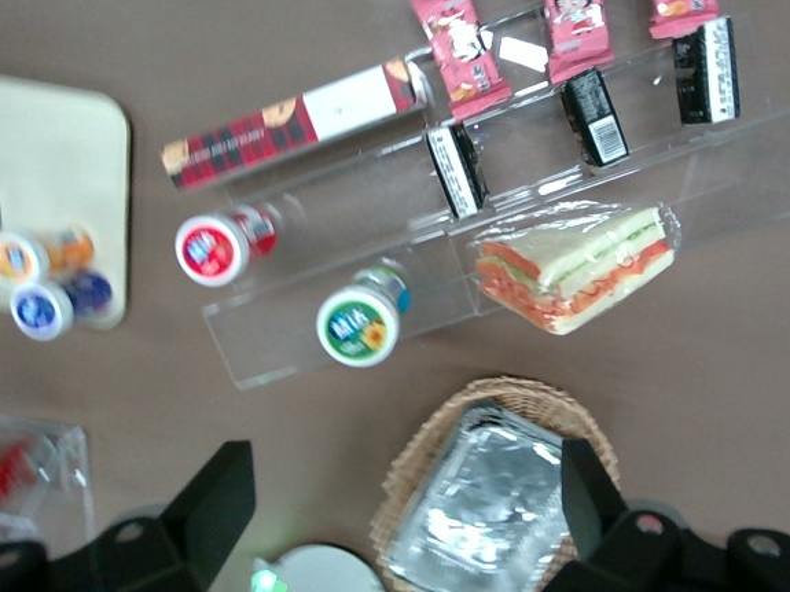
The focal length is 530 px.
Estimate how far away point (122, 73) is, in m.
0.572
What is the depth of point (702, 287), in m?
0.571
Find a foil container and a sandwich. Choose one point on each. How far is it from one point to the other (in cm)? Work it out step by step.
Foil container: at (474, 510), depth ≈ 59.1 cm
Sandwich: at (577, 267), depth ≈ 33.9 cm
Offset in the image plane ≈ 28.0 cm
Depth offset = 59.1 − 33.9 = 25.2 cm
Straight-line distance = √(offset in the image plane² + depth offset²) = √(28.0² + 25.2²) = 37.7 cm
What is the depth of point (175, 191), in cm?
59.7
